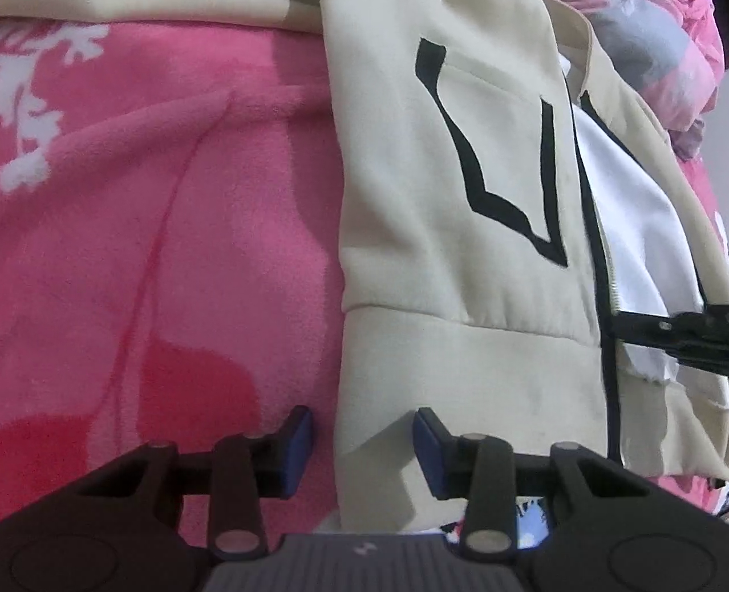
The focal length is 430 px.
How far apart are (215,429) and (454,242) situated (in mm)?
121

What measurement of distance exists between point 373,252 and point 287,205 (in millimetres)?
41

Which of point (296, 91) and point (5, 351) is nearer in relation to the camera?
point (5, 351)

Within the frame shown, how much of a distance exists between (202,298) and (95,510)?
96mm

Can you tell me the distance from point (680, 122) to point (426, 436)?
64.7 centimetres

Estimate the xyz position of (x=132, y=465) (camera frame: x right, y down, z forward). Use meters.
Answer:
(-0.051, 0.037, 0.080)

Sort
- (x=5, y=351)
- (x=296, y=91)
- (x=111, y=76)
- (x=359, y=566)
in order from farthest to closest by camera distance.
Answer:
(x=296, y=91) → (x=111, y=76) → (x=5, y=351) → (x=359, y=566)

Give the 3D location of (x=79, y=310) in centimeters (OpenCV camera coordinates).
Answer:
(-9.7, 0.4, 12.3)

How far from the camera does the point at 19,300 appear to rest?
11.2 cm

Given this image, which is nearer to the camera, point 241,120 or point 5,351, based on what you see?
point 5,351

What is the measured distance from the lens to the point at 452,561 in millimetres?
54

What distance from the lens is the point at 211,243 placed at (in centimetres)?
15.4

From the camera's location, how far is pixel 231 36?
18.7cm

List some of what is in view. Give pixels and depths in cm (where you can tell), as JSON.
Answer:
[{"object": "pink bed blanket", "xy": [131, 247], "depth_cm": 13.8}, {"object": "cream jacket", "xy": [450, 247]}]

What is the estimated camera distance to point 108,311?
129mm

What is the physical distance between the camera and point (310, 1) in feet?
0.676

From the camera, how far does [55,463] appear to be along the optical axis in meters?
0.107

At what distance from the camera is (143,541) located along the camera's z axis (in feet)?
0.176
